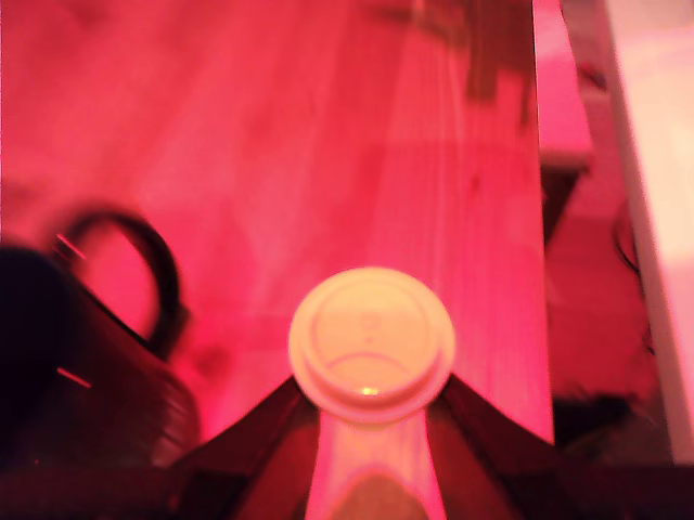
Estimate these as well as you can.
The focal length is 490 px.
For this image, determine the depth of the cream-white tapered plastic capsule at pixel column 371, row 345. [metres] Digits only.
0.101
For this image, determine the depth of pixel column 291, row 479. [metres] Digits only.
0.100
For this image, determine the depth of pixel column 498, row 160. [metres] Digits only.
0.279
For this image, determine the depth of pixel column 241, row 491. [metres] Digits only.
0.073
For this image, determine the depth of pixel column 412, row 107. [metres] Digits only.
0.308
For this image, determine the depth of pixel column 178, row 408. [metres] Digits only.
0.187
